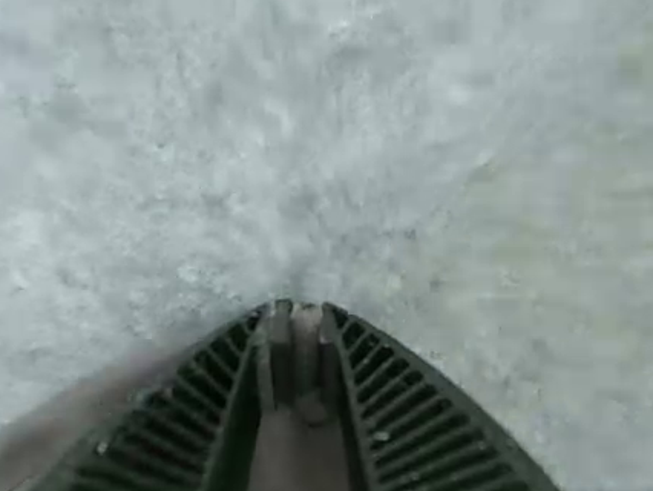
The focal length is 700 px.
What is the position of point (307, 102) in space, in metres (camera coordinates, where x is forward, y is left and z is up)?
(0.133, 0.004, 0.028)

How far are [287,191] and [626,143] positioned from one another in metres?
0.07

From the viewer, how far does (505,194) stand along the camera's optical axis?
0.481 ft

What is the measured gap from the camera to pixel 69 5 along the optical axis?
4.73 inches

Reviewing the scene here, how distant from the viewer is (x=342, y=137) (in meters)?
0.14

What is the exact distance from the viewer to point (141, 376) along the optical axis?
0.14 m

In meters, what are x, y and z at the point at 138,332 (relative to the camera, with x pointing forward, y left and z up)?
(0.140, 0.037, -0.017)

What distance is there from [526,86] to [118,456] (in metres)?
0.10

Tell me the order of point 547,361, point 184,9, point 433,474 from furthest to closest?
point 547,361
point 184,9
point 433,474

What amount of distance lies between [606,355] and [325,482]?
70 millimetres

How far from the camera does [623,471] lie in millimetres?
172

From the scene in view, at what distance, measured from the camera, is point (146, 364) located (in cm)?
14.2

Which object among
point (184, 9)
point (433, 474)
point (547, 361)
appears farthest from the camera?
point (547, 361)

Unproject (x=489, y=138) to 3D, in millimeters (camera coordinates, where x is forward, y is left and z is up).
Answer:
(142, -34, 22)

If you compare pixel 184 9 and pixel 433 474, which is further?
pixel 184 9

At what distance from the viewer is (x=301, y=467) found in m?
0.15

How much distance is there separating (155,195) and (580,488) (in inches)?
4.79

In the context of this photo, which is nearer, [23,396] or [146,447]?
[146,447]

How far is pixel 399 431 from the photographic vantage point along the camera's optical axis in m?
0.10

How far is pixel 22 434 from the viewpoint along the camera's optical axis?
0.14 m

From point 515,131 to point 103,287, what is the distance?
89mm

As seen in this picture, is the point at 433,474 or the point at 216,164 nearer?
the point at 433,474

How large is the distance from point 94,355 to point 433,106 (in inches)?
3.28
